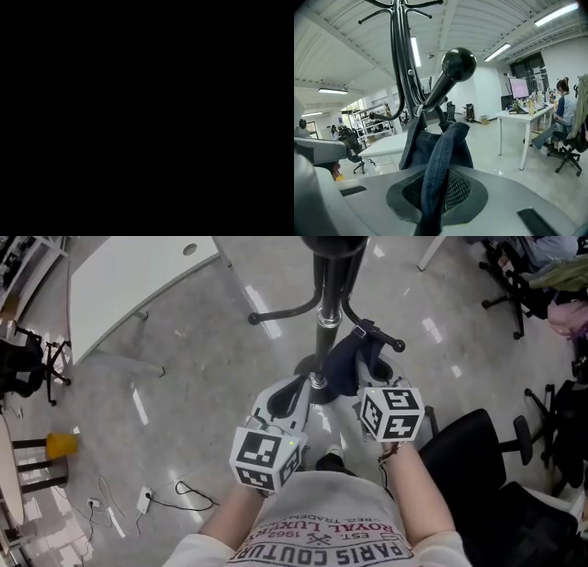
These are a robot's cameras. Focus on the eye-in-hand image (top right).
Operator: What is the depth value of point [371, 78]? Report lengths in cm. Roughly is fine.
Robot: Depth: 259 cm.
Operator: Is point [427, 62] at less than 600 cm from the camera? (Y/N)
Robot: Y
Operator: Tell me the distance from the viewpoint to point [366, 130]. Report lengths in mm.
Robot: Roughly 3278 mm.
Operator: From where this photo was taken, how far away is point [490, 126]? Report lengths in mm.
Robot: Maybe 2652 mm.
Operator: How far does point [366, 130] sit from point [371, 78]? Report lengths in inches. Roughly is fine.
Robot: Around 100 in.
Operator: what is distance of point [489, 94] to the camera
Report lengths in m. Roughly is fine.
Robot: Maybe 3.10 m.
